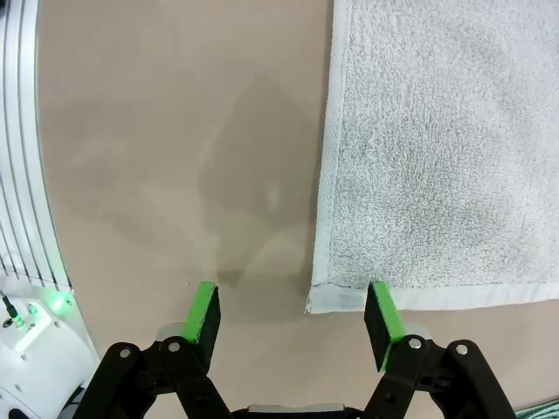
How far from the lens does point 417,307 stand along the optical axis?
6.32 inches

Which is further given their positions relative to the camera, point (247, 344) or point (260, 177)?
point (247, 344)

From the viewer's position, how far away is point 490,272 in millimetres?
150

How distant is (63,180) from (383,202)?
16.1 centimetres

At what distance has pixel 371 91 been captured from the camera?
0.118 m

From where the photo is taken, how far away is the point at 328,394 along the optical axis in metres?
0.196

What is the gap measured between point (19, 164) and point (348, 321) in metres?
0.383

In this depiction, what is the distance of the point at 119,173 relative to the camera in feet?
0.449

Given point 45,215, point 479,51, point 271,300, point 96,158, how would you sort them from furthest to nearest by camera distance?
1. point 45,215
2. point 271,300
3. point 96,158
4. point 479,51

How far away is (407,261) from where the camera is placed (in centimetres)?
14.9

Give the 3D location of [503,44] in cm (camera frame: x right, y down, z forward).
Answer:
(10.1, -7.6, 10.2)

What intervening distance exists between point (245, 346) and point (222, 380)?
43 mm

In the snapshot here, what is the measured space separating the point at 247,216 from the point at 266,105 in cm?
5.1

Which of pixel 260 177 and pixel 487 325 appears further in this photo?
pixel 487 325

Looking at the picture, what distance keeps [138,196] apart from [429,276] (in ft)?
0.501

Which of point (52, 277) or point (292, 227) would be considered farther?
point (52, 277)

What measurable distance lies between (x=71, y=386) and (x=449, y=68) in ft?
1.756

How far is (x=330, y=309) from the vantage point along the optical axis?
0.532 ft

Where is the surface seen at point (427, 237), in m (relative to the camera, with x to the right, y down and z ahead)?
(0.072, 0.012, 0.143)

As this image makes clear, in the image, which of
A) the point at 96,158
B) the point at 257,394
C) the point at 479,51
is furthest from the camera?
the point at 257,394

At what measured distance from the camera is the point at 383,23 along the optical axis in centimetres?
10.6

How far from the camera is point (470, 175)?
0.423 ft

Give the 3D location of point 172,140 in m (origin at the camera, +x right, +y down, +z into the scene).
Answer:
(-0.047, -0.032, 0.130)
